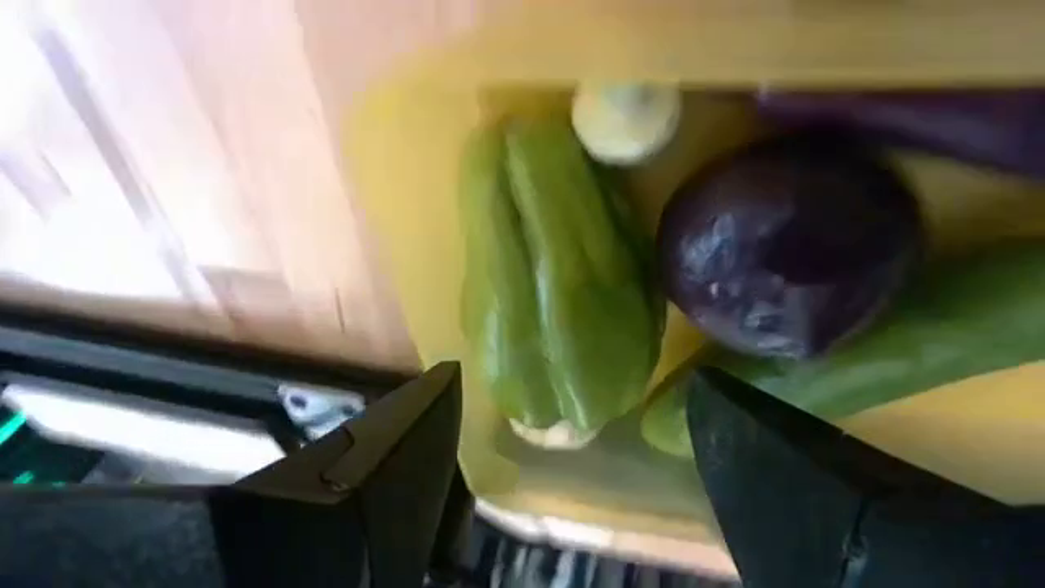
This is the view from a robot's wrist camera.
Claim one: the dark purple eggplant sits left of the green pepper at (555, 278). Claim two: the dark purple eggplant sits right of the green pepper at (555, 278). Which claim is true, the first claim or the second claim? The second claim
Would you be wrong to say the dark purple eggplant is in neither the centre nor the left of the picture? No
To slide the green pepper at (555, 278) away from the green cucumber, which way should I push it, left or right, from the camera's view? Left
